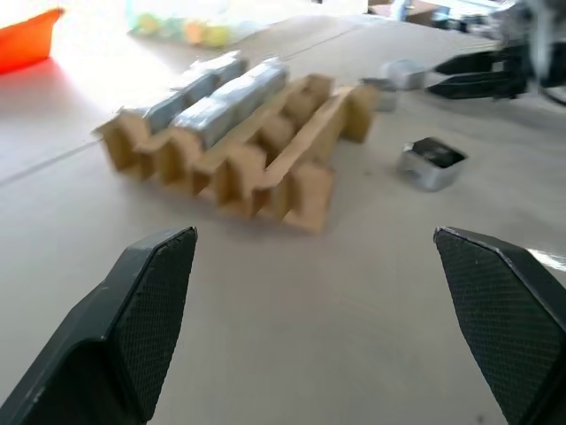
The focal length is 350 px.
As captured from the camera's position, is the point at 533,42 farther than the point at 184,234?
Yes

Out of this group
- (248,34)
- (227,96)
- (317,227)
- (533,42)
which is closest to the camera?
(317,227)

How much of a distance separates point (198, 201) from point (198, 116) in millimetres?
59

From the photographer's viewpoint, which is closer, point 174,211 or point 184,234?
point 184,234

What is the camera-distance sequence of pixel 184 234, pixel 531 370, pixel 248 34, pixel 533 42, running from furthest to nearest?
pixel 248 34 > pixel 533 42 > pixel 184 234 > pixel 531 370

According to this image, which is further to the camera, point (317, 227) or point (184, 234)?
point (317, 227)

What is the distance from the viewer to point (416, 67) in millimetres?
440

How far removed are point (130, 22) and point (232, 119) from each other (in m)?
0.425

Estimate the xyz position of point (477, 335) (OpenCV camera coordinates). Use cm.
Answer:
(4.5, 2.8, 8.0)

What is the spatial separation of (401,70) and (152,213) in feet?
1.177

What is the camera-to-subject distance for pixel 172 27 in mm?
514

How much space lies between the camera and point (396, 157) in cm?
31.0

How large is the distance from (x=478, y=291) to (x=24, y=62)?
1.815ft

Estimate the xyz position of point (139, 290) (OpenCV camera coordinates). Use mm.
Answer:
(-27, 14, 65)

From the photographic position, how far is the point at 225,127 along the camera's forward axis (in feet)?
0.826

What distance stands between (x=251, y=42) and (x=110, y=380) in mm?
577

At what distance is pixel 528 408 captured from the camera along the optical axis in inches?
2.48

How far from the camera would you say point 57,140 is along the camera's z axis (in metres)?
0.298

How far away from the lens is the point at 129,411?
0.213 feet

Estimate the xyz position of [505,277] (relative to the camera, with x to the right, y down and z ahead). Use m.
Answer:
(0.046, 0.013, 0.072)

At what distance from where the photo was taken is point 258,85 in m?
0.300

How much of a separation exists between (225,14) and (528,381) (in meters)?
0.559

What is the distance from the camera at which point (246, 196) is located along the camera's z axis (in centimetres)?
22.6
